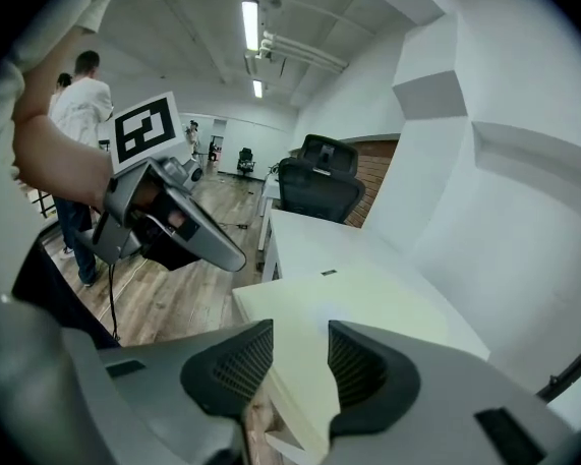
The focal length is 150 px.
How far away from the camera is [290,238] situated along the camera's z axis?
0.47 metres

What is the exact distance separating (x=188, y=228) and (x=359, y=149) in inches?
68.62

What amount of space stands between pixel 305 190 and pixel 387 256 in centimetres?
56.4

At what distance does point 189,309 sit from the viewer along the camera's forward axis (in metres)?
0.88

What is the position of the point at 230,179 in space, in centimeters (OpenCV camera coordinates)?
(-191.1, -169.3, 464.7)

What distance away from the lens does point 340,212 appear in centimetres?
91.5

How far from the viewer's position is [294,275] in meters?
0.33

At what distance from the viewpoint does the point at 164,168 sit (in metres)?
0.11

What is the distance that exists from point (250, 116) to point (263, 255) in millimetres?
4826

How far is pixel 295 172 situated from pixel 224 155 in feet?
16.80

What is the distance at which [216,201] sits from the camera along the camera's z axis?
2753 mm

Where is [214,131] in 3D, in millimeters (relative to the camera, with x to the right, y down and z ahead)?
(-2654, -3505, 4581)

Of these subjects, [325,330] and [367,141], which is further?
[367,141]

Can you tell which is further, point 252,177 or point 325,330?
point 252,177

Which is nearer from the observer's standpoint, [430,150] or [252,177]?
[430,150]

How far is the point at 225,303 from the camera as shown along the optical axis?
1.01 meters

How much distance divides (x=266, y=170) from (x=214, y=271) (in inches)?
174.18

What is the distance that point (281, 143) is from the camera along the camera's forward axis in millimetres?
4594

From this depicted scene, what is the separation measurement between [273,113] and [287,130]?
71.8 centimetres

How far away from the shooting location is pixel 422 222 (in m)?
0.54

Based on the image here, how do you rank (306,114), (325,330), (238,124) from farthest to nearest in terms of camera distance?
(238,124) → (306,114) → (325,330)

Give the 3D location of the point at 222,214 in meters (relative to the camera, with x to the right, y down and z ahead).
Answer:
(-1.080, -0.297, 2.338)

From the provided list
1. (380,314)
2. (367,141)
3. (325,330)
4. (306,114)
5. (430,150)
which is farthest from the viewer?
(306,114)
